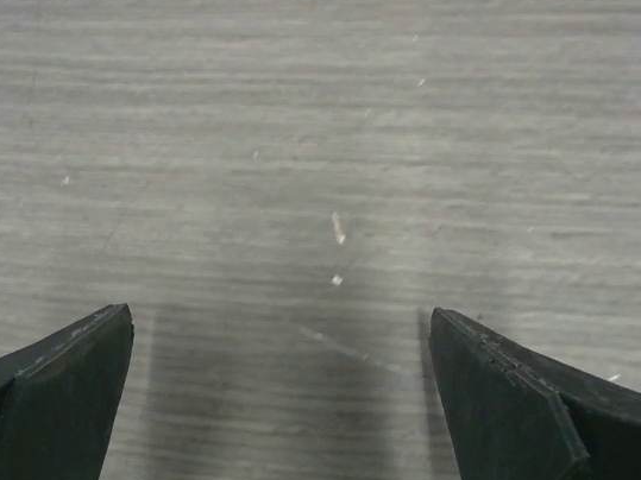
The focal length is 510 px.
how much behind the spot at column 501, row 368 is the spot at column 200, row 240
Roughly 0.072 m farther from the camera.
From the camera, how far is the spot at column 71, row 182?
The camera is 0.185 m from the spot at column 71, row 182.
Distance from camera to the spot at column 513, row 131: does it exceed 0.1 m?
Yes
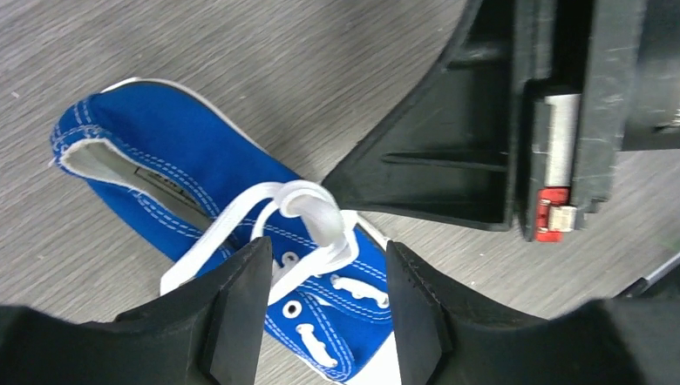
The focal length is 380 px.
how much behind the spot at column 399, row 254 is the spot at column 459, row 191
Roughly 0.030 m farther from the camera.
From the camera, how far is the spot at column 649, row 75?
The camera is 0.106 m from the spot at column 649, row 75.
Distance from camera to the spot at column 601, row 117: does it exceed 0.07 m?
Yes
